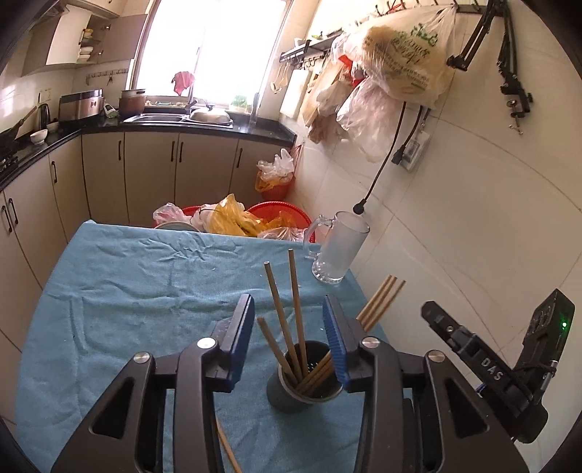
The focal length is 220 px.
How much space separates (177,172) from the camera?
1.215m

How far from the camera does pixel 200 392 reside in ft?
0.183

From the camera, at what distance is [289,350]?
22.5 cm

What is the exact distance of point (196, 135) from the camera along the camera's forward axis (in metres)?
1.114

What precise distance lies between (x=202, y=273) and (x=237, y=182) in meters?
1.068

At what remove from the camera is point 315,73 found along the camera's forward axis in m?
1.021

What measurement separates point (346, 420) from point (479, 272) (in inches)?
14.45

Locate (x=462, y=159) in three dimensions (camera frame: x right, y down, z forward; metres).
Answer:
(0.380, -0.182, 0.357)

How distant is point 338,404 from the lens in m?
0.276

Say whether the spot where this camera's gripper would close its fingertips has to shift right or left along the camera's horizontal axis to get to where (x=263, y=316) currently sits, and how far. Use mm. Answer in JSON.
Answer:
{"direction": "left", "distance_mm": 45}

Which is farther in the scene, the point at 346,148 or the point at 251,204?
the point at 251,204

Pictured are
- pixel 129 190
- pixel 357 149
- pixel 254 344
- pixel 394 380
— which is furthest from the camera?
pixel 129 190

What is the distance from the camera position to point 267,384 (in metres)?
0.270

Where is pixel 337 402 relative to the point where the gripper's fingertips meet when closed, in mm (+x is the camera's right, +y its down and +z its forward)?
(75, 216, 148)

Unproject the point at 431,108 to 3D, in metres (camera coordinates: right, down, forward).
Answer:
(0.346, -0.325, 0.386)

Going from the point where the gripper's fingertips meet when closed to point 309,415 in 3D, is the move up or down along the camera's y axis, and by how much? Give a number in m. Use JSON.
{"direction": "down", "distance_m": 0.217}

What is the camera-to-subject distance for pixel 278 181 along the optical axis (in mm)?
1180

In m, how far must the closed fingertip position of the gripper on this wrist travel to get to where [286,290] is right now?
0.317

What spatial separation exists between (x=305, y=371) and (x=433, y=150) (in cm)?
54.3

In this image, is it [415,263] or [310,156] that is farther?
[310,156]

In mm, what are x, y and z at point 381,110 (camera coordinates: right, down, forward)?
(265, -379, 522)

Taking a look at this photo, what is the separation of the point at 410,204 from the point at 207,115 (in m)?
1.289

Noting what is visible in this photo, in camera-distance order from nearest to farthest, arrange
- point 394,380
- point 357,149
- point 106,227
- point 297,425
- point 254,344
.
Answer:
point 394,380 < point 297,425 < point 254,344 < point 106,227 < point 357,149

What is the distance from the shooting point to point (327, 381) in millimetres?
238

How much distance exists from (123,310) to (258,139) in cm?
119.9

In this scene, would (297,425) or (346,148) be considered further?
(346,148)

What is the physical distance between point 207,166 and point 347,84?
0.935 metres
